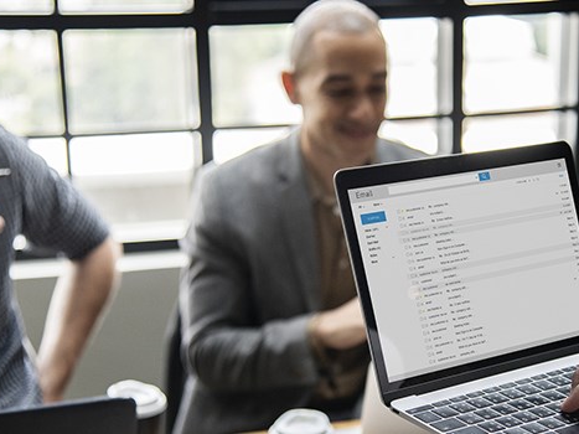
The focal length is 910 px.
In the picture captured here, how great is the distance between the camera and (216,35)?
9.43ft

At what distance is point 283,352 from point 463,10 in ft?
5.38

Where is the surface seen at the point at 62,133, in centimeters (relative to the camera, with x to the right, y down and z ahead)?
(-70, -26, 284)

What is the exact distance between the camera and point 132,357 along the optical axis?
283 cm

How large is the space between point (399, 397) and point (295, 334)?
759 mm

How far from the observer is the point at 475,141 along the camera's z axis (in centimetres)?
316

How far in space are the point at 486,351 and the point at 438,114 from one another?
2.09 metres

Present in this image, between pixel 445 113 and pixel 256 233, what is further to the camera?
pixel 445 113

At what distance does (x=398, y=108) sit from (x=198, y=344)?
1.51 meters

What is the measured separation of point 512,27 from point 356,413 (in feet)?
5.93

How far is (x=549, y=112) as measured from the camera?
3155 millimetres

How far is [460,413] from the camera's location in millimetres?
981

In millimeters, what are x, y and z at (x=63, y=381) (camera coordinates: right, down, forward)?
(-473, 345, 1929)

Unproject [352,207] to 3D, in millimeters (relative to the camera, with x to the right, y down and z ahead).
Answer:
(71, -10, 1013)

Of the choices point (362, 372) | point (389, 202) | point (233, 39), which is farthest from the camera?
point (233, 39)

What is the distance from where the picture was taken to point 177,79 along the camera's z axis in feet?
9.63

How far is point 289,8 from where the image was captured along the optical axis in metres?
2.87

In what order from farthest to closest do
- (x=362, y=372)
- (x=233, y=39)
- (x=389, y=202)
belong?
(x=233, y=39) → (x=362, y=372) → (x=389, y=202)

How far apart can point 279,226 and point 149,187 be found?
1.22 m

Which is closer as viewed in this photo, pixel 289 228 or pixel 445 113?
pixel 289 228

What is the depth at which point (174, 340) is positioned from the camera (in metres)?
1.91

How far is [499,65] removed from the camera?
10.2ft

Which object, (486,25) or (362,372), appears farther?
(486,25)
